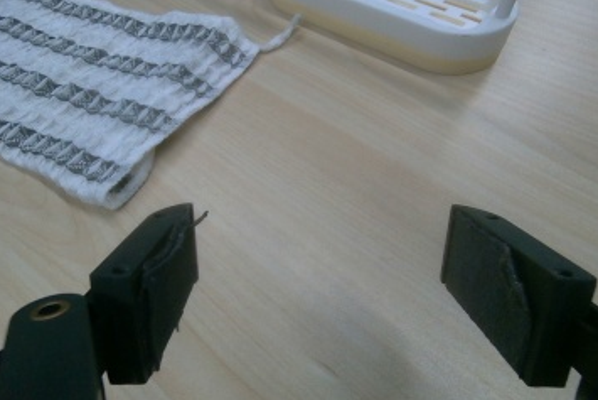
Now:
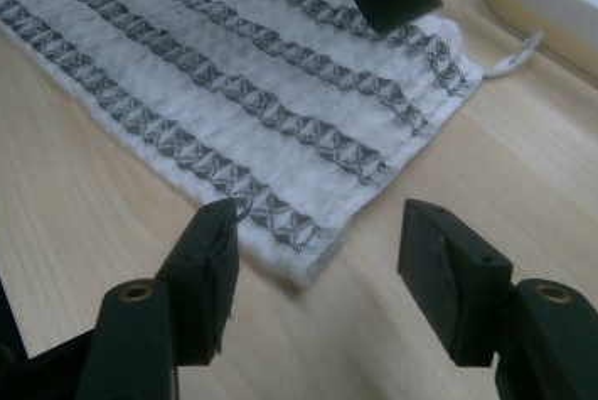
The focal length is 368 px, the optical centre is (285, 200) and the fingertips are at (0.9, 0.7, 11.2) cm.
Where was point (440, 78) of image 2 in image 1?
[225, 57]
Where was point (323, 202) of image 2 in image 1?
[123, 150]
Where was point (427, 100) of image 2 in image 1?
[212, 73]
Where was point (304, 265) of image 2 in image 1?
[105, 190]
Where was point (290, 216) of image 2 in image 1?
[100, 165]
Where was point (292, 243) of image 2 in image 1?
[98, 179]
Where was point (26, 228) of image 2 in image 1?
out of view
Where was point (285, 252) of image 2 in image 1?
[93, 186]
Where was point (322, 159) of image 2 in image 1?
[124, 123]
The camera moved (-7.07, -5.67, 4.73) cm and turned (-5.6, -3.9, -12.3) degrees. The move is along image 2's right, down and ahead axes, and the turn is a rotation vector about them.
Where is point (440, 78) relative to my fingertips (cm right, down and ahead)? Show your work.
In image 1: (225, 57)
Lens distortion: small
With the camera's turn undone = (225, 57) rotated by (5.6, 3.9, 12.3) degrees = (285, 8)
Parallax in x = 285 − 440 = -155 px
Pixels from centre = 285 − 285 = 0 px
Depth = (focal length × move right − pixels from centre × move ahead) ÷ parallax = (368 × (-7.07) − 0 × 4.73) ÷ (-155) = (-2601.76 − 0) ÷ (-155) = -2601.76 ÷ (-155) = 16.8 cm
Right of the camera = (x − centre x) × depth ÷ focal length = (440 − 285) × 16.8 ÷ 368 = 7.1 cm
Down from the camera = (y − centre y) × depth ÷ focal length = (78 − 200) × 16.8 ÷ 368 = -5.6 cm
From the fingertips = (right, down, depth) − fingertips = (7.1, -5.6, 16.8) − (0.9, 0.7, 11.2) = (6.2, -6.3, 5.6) cm
Between the fingers? no
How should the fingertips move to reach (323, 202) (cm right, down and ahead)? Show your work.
In image 1: (123, 150)
Lens distortion: small
With the camera's turn undone = (123, 150) rotated by (5.6, 3.9, 12.3) degrees = (167, 84)
Parallax in x = 167 − 323 = -156 px
Pixels from centre = 167 − 285 = -118 px
Depth = (focal length × move right − pixels from centre × move ahead) ÷ parallax = (368 × (-7.07) − (-118) × 4.73) ÷ (-156) = (-2601.76 − (-558.14)) ÷ (-156) = -2043.62 ÷ (-156) = 13.1 cm
Right of the camera = (x − centre x) × depth ÷ focal length = (323 − 285) × 13.1 ÷ 368 = 1.4 cm
Down from the camera = (y − centre y) × depth ÷ focal length = (202 − 200) × 13.1 ÷ 368 = 0.1 cm
From the fingertips = (right, down, depth) − fingertips = (1.4, 0.1, 13.1) − (0.9, 0.7, 11.2) = (0.5, -0.6, 1.9) cm
Between the fingers? no
